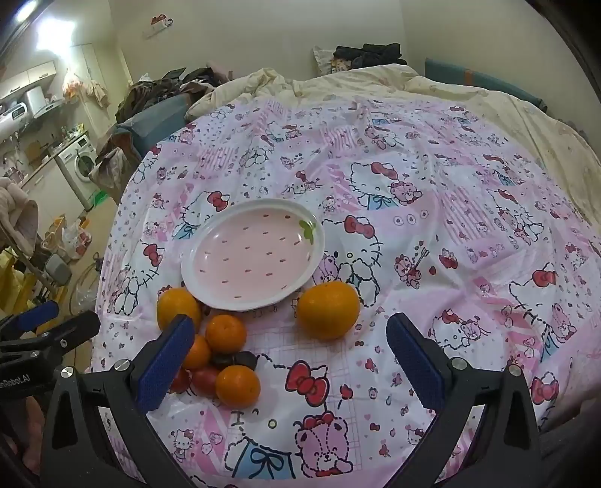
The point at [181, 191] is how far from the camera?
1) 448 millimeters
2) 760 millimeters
1)
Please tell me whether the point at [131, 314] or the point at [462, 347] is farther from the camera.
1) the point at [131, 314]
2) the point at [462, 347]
1)
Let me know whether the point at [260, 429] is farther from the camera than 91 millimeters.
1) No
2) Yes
2)
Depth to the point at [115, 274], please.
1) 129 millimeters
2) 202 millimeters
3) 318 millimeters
3)
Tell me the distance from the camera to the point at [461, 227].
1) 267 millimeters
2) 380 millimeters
1)
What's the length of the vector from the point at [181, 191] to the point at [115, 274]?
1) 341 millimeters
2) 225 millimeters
2)
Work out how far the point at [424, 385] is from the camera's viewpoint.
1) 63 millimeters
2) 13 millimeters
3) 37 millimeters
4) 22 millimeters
1)
